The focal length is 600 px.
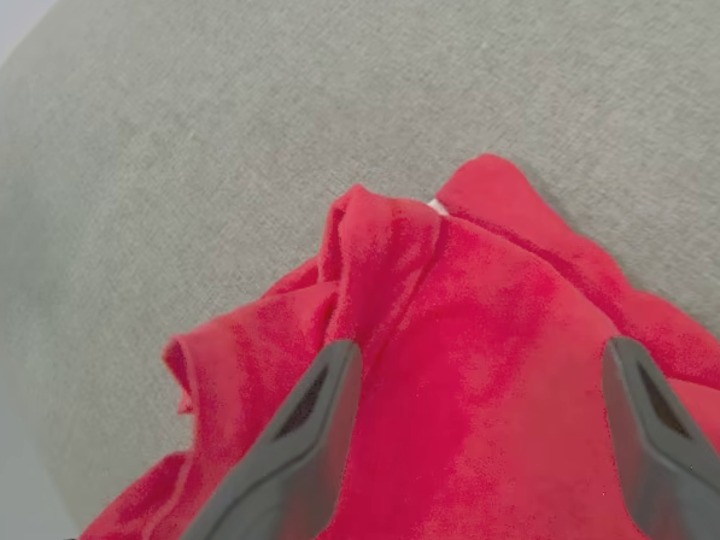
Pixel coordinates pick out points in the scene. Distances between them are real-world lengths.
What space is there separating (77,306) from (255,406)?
228mm

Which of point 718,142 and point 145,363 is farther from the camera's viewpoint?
point 145,363

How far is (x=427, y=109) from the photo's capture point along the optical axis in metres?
0.26

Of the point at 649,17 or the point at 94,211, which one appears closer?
the point at 649,17

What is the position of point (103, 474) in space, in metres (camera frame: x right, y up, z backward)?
(-0.116, -0.094, -0.296)

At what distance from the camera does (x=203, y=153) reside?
0.32 meters

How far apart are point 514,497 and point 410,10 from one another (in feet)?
0.77

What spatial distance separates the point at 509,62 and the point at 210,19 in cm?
20.5

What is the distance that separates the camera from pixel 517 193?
0.20 metres

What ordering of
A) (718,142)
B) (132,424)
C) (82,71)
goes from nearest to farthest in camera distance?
1. (718,142)
2. (132,424)
3. (82,71)

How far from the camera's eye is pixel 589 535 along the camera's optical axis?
13.7 centimetres

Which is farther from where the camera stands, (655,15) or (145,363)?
(145,363)

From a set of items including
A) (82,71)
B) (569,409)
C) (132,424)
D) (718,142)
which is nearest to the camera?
(569,409)

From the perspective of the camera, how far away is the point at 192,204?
312 millimetres

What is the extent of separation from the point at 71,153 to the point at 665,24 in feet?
1.13

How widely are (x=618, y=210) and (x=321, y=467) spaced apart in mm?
155

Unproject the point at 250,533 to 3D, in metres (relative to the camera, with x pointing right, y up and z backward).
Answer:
(-0.013, -0.031, -0.074)

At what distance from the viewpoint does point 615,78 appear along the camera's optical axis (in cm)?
21.8

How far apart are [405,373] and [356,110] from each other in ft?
0.50

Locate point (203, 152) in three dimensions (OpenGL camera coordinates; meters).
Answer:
(-0.079, 0.061, -0.323)

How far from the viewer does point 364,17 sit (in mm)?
302

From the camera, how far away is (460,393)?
6.27 inches

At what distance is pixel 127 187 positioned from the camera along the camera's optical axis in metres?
0.35
